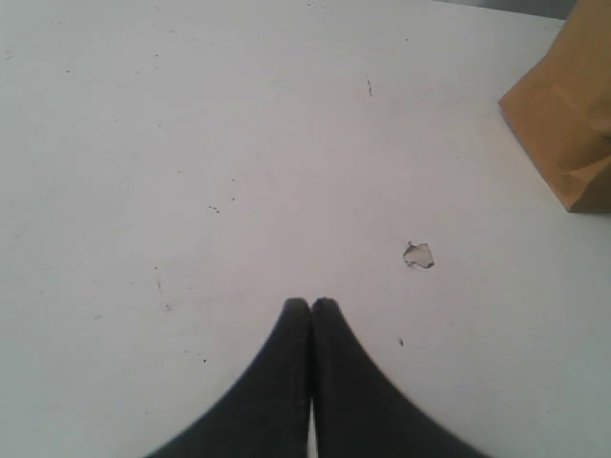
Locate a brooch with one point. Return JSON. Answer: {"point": null}
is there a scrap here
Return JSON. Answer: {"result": true}
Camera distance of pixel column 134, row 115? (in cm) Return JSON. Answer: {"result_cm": 38.4}
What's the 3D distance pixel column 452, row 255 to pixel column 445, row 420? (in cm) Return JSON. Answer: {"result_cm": 11.5}
